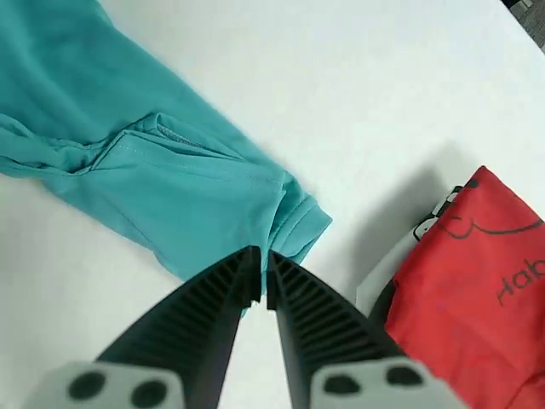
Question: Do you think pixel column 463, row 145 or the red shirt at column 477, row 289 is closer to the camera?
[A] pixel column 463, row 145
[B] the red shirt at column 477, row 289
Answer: B

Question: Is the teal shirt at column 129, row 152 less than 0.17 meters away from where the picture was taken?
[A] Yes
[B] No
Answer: B

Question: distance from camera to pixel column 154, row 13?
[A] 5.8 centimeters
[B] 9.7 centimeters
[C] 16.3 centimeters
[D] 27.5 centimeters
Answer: D

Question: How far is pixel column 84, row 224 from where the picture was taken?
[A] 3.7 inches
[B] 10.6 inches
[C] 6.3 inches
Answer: B

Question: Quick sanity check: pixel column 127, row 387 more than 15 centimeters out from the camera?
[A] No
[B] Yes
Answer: A

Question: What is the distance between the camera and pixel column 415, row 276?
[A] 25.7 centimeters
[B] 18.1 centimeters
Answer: A

